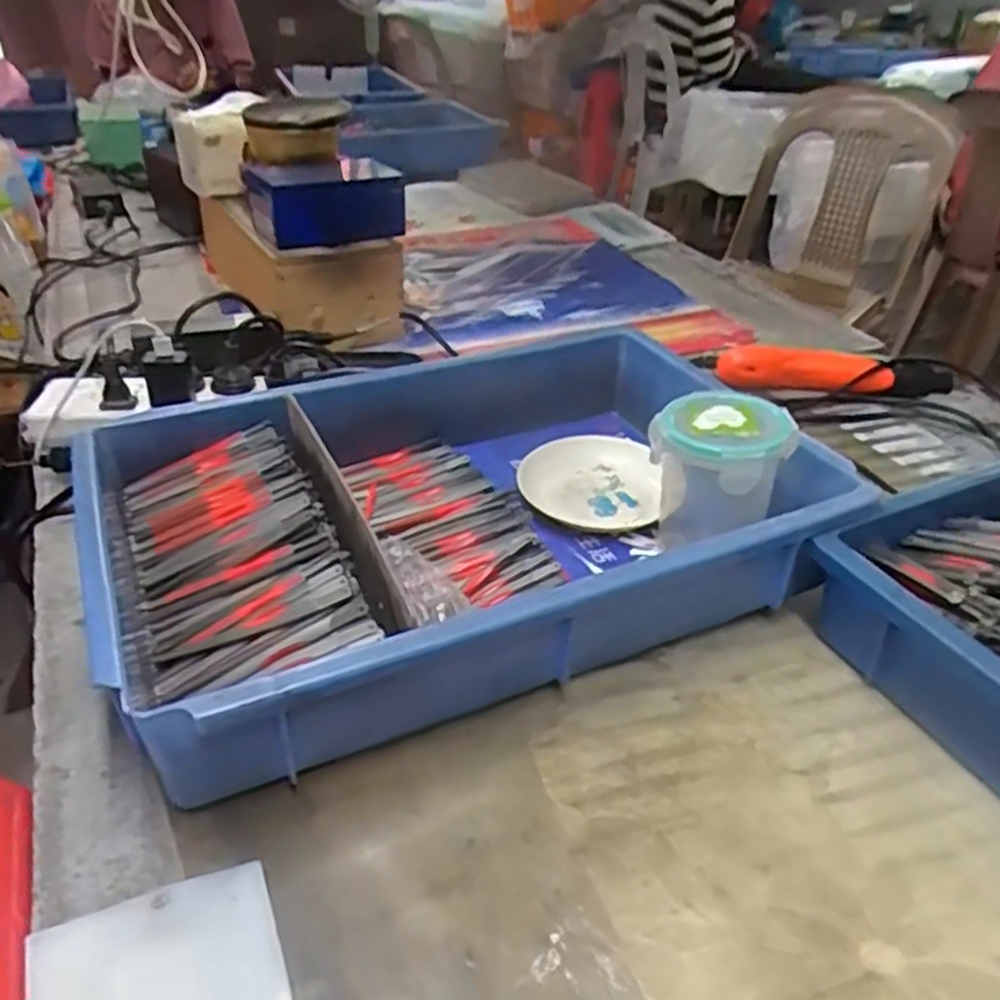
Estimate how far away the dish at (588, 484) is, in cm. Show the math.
Edge pixels: (516, 482), (661, 482)
Real size parallel to the image plane ≈ 10.9 cm
Size in the image = 661 − 516 = 145 px
Focal length ≈ 830 px
Depth = focal length × real size / size in the image = 830 × 10.9 / 145 = 62.4 cm
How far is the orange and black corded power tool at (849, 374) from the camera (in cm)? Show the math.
Edge pixels: (714, 364), (954, 377)
Real size parallel to the image plane ≈ 22.1 cm
Size in the image = √((954 − 714)² + (377 − 364)²) = 240 px
Depth = focal length × real size / size in the image = 830 × 22.1 / 240 = 76.4 cm
